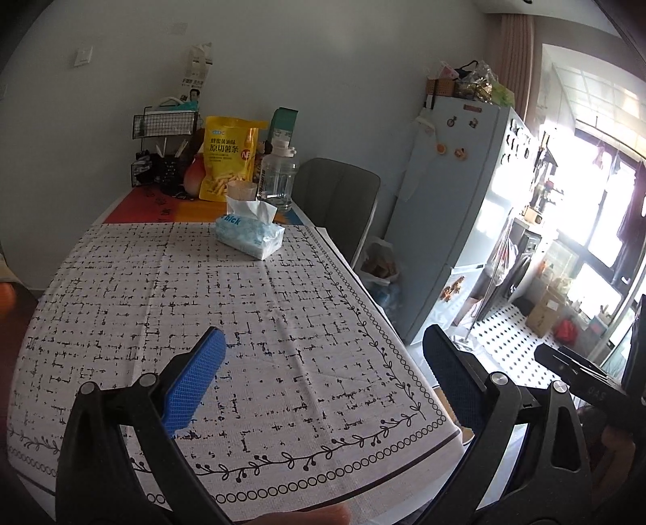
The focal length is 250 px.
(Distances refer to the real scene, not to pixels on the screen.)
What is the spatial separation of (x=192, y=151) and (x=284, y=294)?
27.79 inches

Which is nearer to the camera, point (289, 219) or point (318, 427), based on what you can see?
point (318, 427)

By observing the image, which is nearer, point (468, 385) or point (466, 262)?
point (468, 385)

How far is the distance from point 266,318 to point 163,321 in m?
0.17

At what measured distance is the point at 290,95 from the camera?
91.5cm

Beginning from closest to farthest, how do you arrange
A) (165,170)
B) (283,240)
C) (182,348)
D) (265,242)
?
(182,348) → (265,242) → (283,240) → (165,170)

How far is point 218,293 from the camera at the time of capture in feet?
1.32

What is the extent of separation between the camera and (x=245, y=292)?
42.2cm

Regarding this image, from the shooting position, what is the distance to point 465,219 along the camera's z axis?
1.03m

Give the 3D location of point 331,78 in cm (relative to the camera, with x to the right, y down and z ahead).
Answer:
(4.2, -83.2, 92.9)

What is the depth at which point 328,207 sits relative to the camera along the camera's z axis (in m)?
1.09

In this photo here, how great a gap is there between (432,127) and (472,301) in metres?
1.23

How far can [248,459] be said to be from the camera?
18.9cm

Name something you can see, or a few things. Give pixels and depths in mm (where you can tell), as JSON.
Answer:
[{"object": "yellow snack bag", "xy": [227, 158], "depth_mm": 708}, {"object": "wire rack", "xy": [166, 125]}, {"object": "table", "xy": [120, 307], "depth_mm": 301}, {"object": "clear jug", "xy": [278, 178]}, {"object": "tissue pack", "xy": [249, 234], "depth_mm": 514}]

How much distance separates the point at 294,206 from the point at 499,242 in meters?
1.38

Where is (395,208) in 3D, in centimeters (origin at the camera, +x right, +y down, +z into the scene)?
(44.3, -30.7, 143.3)

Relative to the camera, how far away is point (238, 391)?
0.26 m

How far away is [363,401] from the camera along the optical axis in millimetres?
287
